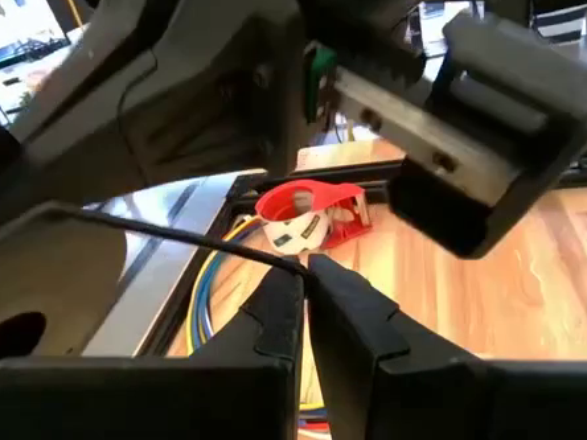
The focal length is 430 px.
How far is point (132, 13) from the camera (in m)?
0.106
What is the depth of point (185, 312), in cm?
49.3
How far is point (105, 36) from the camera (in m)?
0.106
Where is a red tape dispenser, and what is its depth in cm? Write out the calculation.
Pixel: (312, 213)
Opposite edges: (265, 223), (365, 203)
Apparent size = √((365 − 265)² + (223 − 203)²) = 102 px
Actual size ≈ 11.9 cm
Depth = focal length × actual size / apparent size = 430 × 11.9 / 102 = 50.2 cm
